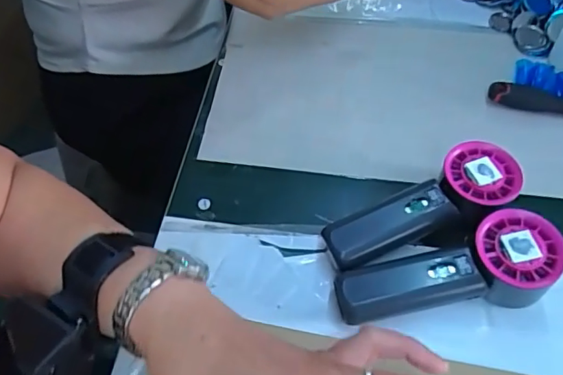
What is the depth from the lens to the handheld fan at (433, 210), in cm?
39.3
